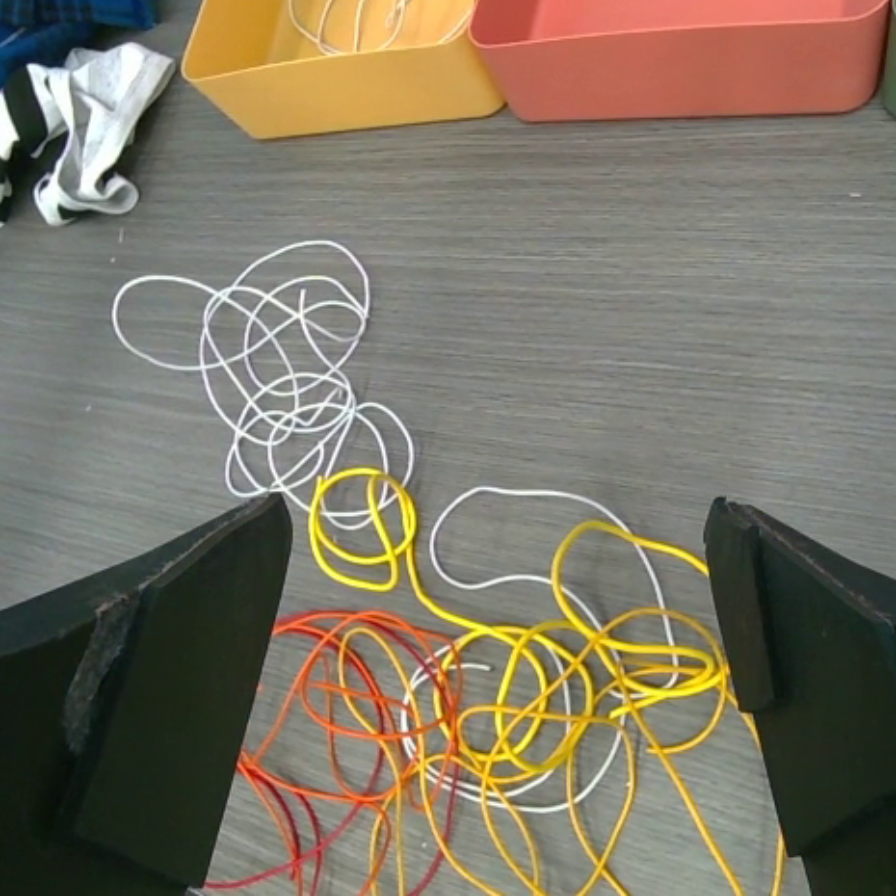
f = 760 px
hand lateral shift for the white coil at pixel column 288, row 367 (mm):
left 121
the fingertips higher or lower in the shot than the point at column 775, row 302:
lower
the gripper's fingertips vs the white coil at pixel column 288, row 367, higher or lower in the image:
lower
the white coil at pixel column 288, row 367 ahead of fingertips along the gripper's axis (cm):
21.0
